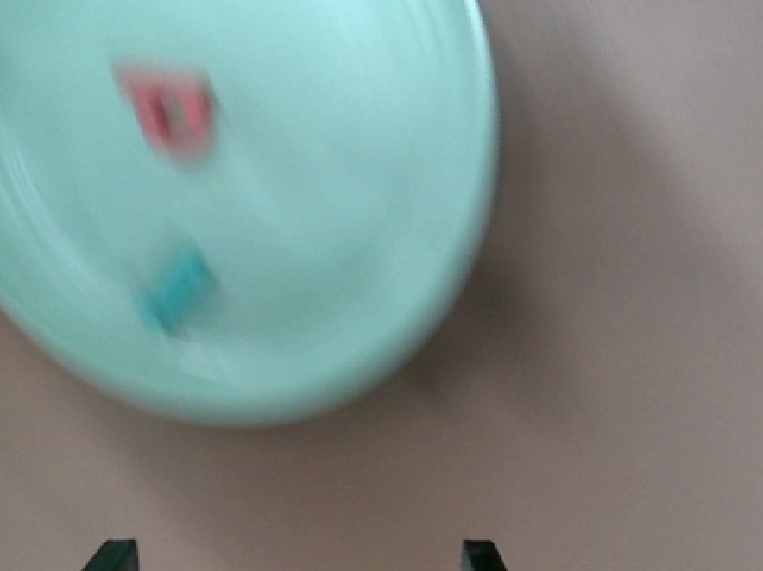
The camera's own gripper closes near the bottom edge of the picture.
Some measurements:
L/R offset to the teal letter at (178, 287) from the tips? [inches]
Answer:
Looks like 2.0 in to the left.
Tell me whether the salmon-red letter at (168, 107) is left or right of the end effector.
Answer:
Left!
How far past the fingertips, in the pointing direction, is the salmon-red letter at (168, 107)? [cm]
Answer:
The salmon-red letter at (168, 107) is 7.7 cm ahead.
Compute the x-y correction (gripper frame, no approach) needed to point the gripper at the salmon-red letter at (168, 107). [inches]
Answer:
The gripper should go 2.0 in to the left and 5.0 in up.
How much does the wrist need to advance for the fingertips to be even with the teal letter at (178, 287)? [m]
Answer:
Roughly 0.094 m ahead of the tips.
